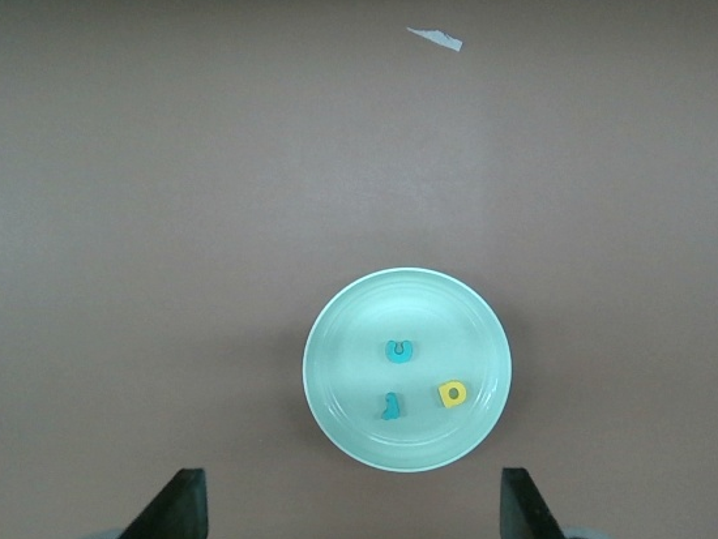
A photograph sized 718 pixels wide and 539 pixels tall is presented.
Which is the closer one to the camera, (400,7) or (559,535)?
(559,535)

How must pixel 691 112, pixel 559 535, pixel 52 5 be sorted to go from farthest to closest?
pixel 52 5
pixel 691 112
pixel 559 535

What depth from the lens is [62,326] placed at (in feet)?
1.694

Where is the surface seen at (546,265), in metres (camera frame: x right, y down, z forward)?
(0.184, -0.004, 0.487)

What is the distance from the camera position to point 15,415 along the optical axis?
523mm

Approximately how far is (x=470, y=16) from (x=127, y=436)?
53.5 centimetres

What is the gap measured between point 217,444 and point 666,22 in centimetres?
60.2

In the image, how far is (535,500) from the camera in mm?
124

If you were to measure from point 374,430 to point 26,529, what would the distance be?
1.231 feet

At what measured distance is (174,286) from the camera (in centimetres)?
50.9

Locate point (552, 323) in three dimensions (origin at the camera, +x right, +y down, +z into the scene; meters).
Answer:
(0.192, 0.053, 0.488)

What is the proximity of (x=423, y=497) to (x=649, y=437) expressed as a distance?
0.778 ft

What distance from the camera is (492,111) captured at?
48.4 centimetres

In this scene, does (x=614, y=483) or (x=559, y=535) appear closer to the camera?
(x=559, y=535)

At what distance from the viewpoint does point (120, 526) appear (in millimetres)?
521

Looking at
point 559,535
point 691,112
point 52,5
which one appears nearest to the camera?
point 559,535

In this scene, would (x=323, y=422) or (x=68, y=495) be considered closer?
(x=323, y=422)

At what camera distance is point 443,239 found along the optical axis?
0.492m

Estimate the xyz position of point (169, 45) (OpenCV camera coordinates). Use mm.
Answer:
(-181, -214, 500)

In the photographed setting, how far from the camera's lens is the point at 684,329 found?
48.1 centimetres

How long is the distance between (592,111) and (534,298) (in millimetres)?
188

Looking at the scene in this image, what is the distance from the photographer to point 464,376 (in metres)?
0.491

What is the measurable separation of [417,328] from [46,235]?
1.234ft
